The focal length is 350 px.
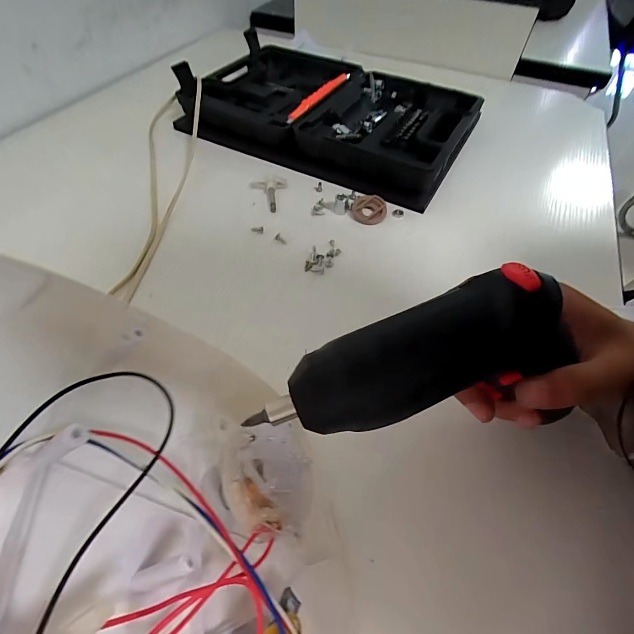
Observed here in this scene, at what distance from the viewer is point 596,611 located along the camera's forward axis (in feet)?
0.59

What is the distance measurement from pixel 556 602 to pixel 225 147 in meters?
0.50

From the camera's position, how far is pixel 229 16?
0.78 m

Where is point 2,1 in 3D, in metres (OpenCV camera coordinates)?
(-0.352, -0.354, 0.395)

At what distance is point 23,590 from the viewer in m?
0.10

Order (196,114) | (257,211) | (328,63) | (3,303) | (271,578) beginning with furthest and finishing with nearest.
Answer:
1. (328,63)
2. (196,114)
3. (257,211)
4. (271,578)
5. (3,303)

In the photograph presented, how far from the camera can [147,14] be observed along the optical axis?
542mm

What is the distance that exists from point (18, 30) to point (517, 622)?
71.8 cm

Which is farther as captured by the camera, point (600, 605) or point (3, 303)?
point (600, 605)

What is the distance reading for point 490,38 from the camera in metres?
0.53

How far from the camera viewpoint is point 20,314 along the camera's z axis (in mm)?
135

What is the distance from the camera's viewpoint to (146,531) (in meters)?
0.14

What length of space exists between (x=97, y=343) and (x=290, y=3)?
0.83 metres

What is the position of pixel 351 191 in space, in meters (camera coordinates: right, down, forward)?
(0.038, -0.136, 0.382)

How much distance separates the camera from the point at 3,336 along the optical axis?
131 millimetres

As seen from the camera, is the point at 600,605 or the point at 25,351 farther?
the point at 600,605

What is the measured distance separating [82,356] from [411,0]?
63.8cm

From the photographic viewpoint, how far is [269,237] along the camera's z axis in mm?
340

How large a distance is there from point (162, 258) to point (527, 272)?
0.952 ft

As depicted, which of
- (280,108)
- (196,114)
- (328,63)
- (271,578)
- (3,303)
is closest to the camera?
(3,303)

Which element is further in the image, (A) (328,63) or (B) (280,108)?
(A) (328,63)

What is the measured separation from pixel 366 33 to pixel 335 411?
2.214 ft

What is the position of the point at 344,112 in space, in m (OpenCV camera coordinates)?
(0.034, -0.252, 0.434)
